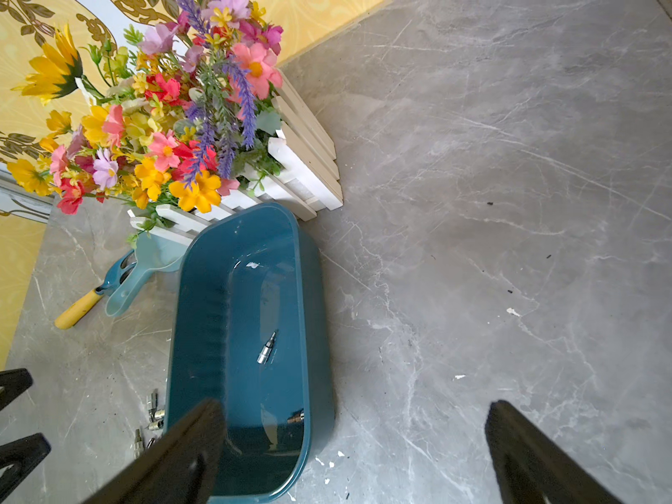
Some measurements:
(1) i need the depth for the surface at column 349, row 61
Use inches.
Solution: 16.3
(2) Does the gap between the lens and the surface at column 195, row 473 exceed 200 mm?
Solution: no
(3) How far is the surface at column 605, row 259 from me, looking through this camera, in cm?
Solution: 21.3
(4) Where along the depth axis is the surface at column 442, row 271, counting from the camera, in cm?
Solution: 26.9
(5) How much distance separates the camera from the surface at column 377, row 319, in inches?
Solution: 11.2
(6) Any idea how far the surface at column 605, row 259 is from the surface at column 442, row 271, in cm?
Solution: 12.4
